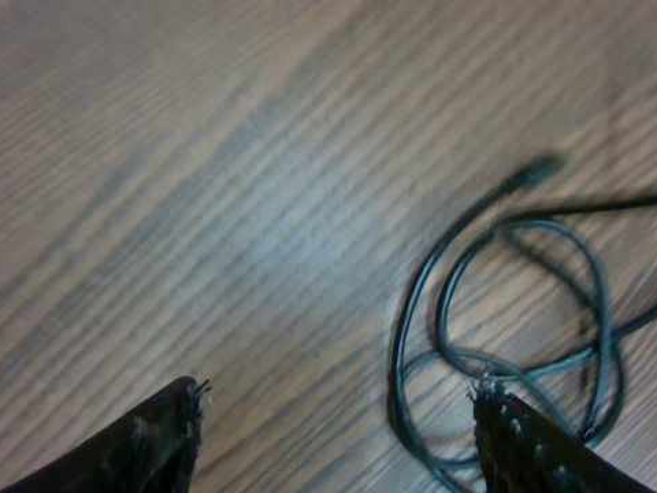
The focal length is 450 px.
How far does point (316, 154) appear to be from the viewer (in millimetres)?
209

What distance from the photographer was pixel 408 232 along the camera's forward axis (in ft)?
0.672

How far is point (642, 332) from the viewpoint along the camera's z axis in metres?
0.202

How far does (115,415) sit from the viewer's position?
18.7cm

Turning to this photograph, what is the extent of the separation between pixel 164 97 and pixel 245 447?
0.161 metres

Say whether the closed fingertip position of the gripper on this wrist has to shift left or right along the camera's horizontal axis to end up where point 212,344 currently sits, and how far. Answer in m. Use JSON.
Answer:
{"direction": "left", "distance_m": 0.052}

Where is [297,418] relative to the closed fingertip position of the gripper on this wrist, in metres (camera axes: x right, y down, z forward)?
(-0.016, 0.039, 0.094)

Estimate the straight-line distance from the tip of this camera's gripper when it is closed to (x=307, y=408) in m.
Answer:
0.102

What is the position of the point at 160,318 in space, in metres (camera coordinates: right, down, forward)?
(-0.072, 0.031, 0.194)

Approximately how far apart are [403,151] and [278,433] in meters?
0.139

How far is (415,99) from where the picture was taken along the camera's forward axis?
216mm

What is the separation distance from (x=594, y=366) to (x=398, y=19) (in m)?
0.192

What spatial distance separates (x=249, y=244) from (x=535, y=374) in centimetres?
14.2

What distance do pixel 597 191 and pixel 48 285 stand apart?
0.257 m

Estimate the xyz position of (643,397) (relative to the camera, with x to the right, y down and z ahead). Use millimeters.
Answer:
(146, 70, 197)

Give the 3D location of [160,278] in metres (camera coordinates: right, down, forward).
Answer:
(-0.073, 0.014, 0.197)

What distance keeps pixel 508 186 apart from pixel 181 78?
0.164 meters

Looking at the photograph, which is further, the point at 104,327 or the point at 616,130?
the point at 616,130

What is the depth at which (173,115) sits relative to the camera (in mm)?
209

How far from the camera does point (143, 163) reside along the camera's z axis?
0.205 metres

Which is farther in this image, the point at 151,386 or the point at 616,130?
the point at 616,130

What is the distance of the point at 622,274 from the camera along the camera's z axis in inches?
8.11

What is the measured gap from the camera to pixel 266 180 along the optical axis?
0.675 ft

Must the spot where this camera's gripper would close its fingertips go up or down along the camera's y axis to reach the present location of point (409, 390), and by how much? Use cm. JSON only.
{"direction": "down", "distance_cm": 2.9}

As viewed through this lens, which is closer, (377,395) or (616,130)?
(377,395)
